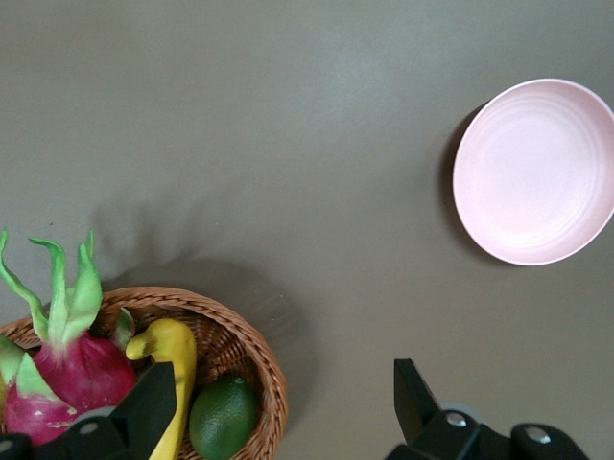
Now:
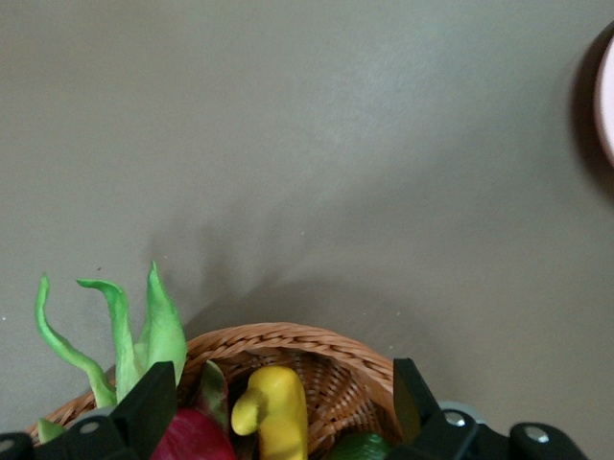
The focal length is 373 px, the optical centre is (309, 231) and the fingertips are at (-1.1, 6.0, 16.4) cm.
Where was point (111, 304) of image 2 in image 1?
[53, 258]
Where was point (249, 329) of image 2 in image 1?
[157, 290]
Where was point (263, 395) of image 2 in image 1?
[153, 336]
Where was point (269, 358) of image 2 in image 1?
[176, 313]
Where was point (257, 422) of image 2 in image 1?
[143, 353]
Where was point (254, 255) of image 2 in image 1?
[177, 233]
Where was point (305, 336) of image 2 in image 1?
[196, 302]
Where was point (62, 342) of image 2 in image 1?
[13, 278]
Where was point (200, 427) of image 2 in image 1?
[109, 353]
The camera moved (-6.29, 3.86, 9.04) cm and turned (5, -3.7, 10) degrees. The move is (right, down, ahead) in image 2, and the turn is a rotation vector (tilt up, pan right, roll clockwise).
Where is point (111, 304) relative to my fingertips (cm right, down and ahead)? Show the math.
Same point in image 1: (53, 258)
Lens distortion: small
With the camera's turn undone = (53, 258) rotated by (-5, 3.7, -10) degrees = (94, 330)
Disparity in y = 330 - 304 = 26 px
Pixels from centre = 330 - 231 = 99 px
Depth = (focal length * move down - pixels from centre * move ahead) / disparity = (373 * 3.86 - 99 * 9.04) / 26 = (1439.78 - 894.96) / 26 = 544.82 / 26 = 21.0 cm
Right of the camera = (x - centre x) * depth / focal length = (111 - 309) * 21.0 / 373 = -11.1 cm
Down from the camera = (y - centre y) * depth / focal length = (304 - 231) * 21.0 / 373 = 4.1 cm
From the fingertips = (right, down, depth) - fingertips = (-11.1, 4.1, 21.0) - (-1.1, 6.0, 16.4) = (-10.0, -1.9, 4.6) cm
Is that point where the fingertips would close? no
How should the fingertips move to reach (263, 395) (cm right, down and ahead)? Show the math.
Same point in image 1: (153, 336)
Lens distortion: small
With the camera's turn undone = (153, 336) rotated by (-5, 3.7, -10) degrees = (199, 393)
Disparity in x = 199 - 263 = -64 px
Pixels from centre = 199 - 309 = -110 px
Depth = (focal length * move right - pixels from centre * move ahead) / disparity = (373 * (-6.29) - (-110) * 9.04) / (-64) = (-2346.17 - (-994.4)) / (-64) = -1351.77 / (-64) = 21.1 cm
Right of the camera = (x - centre x) * depth / focal length = (263 - 309) * 21.1 / 373 = -2.6 cm
Down from the camera = (y - centre y) * depth / focal length = (395 - 231) * 21.1 / 373 = 9.3 cm
From the fingertips = (right, down, depth) - fingertips = (-2.6, 9.3, 21.1) - (-1.1, 6.0, 16.4) = (-1.5, 3.3, 4.7) cm
Is that point where the fingertips would close? no
